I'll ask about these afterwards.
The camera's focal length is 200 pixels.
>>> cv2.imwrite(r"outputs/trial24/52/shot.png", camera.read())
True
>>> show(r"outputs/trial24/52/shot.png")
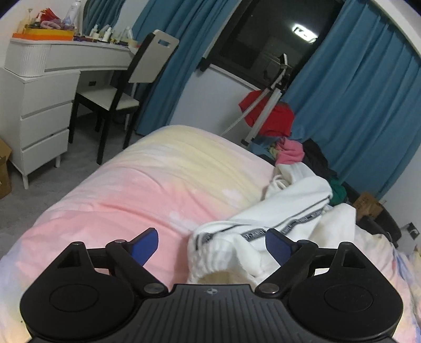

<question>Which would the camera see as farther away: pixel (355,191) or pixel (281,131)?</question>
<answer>pixel (355,191)</answer>
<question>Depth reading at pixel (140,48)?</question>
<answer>0.95 m</answer>
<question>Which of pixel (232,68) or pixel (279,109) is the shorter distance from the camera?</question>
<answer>pixel (279,109)</answer>
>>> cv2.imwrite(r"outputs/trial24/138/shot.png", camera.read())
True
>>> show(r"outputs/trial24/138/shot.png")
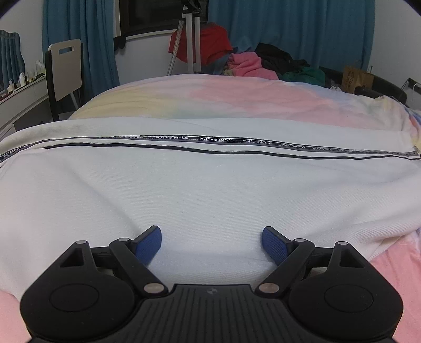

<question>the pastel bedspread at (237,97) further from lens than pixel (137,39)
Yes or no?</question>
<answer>no</answer>
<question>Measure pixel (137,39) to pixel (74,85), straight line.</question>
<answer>0.80 m</answer>
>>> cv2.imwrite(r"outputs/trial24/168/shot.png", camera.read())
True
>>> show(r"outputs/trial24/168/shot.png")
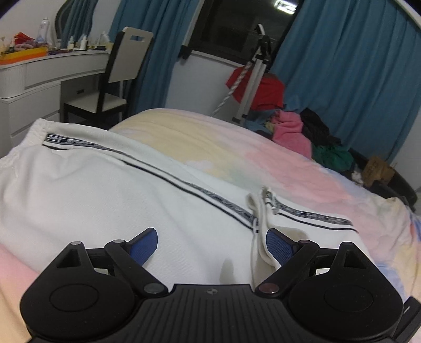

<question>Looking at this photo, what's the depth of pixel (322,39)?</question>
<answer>1.25 m</answer>
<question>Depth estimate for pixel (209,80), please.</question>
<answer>1.78 m</answer>
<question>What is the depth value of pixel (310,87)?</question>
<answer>1.54 m</answer>
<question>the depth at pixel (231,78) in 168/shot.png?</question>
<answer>1.49 m</answer>
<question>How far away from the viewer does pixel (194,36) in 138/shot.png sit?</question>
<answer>1.11 m</answer>
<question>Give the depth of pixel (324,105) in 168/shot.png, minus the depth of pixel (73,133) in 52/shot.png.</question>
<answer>0.28 m</answer>
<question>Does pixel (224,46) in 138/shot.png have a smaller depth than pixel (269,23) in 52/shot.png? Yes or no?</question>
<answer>yes</answer>
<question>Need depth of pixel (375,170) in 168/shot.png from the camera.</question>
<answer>1.40 m</answer>
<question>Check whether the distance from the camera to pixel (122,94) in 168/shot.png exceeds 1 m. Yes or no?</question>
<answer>yes</answer>
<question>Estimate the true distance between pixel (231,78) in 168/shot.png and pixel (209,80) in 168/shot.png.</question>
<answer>0.38 m</answer>
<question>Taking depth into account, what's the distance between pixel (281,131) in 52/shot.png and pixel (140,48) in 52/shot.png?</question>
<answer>1.17 m</answer>
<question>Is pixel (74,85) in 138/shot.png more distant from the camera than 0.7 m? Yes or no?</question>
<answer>yes</answer>
